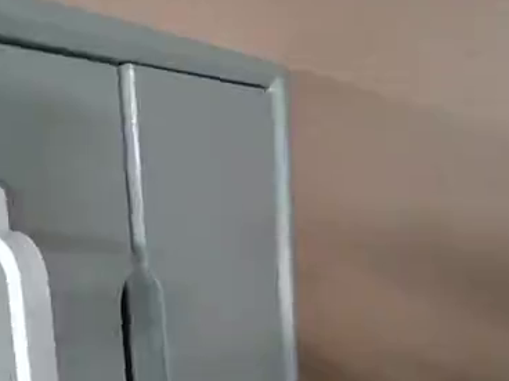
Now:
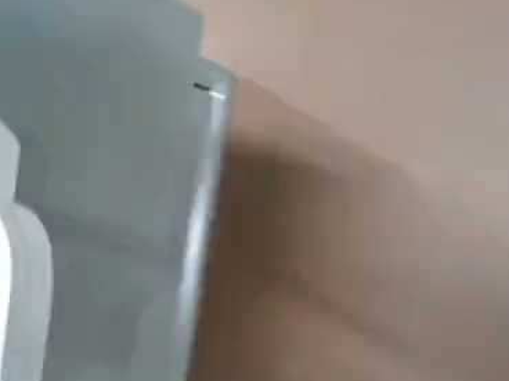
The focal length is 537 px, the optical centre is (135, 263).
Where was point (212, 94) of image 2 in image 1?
[270, 90]
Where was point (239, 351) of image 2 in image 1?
[351, 336]
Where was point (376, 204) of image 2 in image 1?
[471, 163]
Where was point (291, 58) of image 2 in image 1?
[344, 40]
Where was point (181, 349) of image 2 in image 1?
[289, 348]
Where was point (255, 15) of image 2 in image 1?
[294, 6]
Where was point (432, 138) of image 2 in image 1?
out of view
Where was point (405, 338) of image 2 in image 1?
out of view
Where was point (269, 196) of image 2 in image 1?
[350, 178]
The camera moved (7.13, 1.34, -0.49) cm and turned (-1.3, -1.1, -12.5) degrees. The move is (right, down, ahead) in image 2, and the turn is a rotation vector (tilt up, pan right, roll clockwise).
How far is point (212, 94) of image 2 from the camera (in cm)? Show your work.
Match in image 1: (270, 90)
Lens distortion: small
Without the rotation = (270, 90) rotated by (1.3, 1.1, 12.5) degrees = (318, 111)
Disparity in x = 318 - 212 = 106 px
Pixels from centre = 318 - 135 = 183 px
Depth = (focal length * move right - pixels from centre * move ahead) / disparity = (537 * 7.13 - 183 * (-0.49)) / 106 = (3828.81 - (-89.67)) / 106 = 3918.48 / 106 = 37.0 cm
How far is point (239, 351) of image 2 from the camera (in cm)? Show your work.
Match in image 1: (351, 336)
Lens distortion: small
Without the rotation = (351, 336) rotated by (1.3, 1.1, 12.5) degrees = (342, 370)
Disparity in x = 342 - 239 = 103 px
Pixels from centre = 342 - 135 = 207 px
Depth = (focal length * move right - pixels from centre * move ahead) / disparity = (537 * 7.13 - 207 * (-0.49)) / 103 = (3828.81 - (-101.43)) / 103 = 3930.24 / 103 = 38.2 cm
